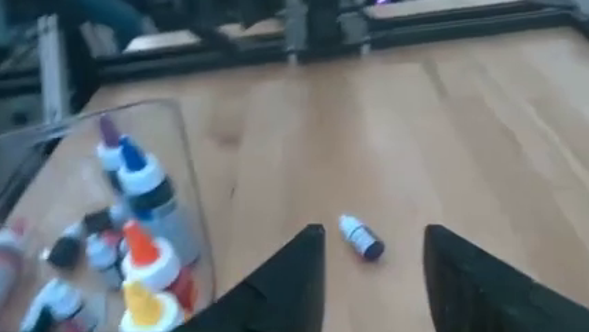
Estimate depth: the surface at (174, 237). 34.4 centimeters
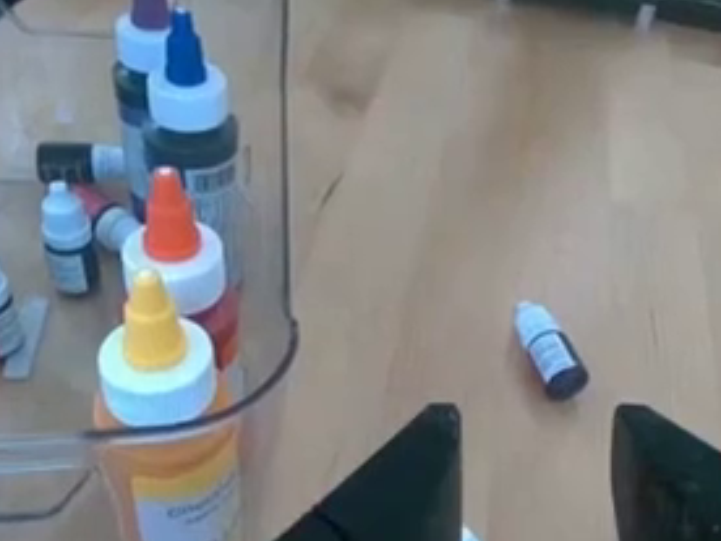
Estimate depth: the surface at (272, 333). 35.2 centimeters
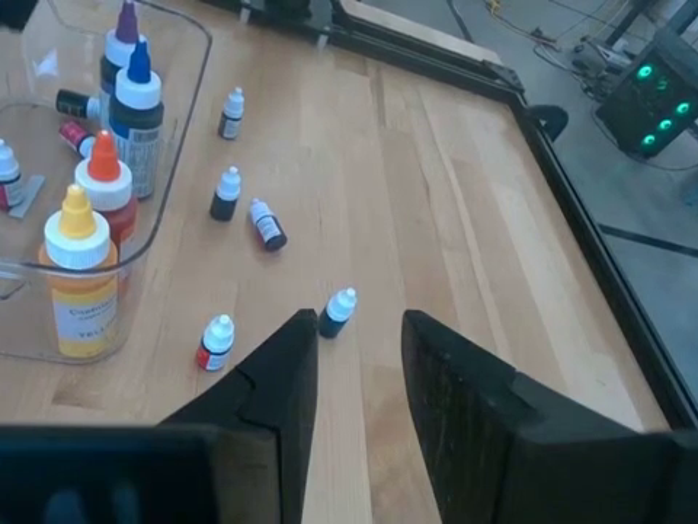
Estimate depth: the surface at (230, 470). 3.9 centimeters
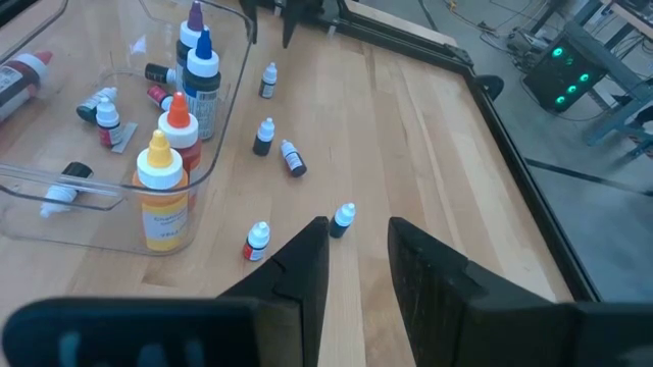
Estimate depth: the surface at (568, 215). 209.5 centimeters
